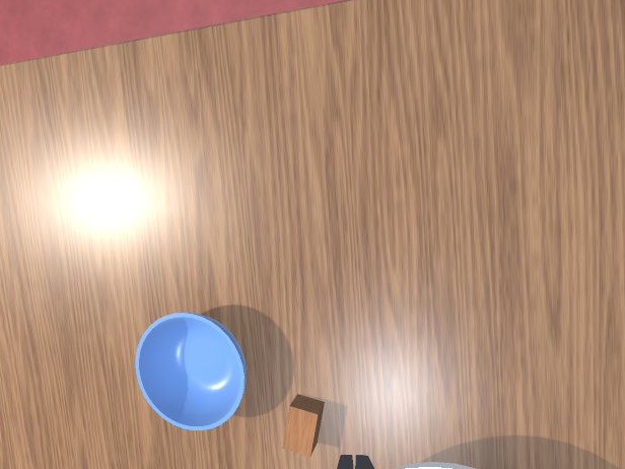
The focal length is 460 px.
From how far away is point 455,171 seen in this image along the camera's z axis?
29.6 centimetres

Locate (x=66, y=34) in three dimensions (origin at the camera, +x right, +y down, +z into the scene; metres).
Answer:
(-0.698, -0.569, 1.301)

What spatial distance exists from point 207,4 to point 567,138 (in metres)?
1.131

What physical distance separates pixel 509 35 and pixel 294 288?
218 mm

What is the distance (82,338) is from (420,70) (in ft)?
1.131

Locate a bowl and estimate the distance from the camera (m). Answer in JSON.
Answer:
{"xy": [191, 371], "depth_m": 0.362}

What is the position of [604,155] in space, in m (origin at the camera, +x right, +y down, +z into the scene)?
(0.175, -0.047, 0.273)

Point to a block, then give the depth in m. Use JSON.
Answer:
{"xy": [302, 425], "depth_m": 0.325}

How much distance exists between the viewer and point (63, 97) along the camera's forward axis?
0.371m

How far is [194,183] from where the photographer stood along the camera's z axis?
0.348m

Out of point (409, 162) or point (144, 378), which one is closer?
point (409, 162)

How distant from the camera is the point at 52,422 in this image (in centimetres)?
41.3

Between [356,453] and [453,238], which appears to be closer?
[453,238]

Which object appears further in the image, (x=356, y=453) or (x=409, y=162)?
(x=356, y=453)

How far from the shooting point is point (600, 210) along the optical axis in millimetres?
276

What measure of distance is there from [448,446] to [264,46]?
1.010ft

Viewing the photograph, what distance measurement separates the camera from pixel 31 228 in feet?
1.294

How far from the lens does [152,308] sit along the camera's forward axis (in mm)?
370

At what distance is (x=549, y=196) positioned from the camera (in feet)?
0.929
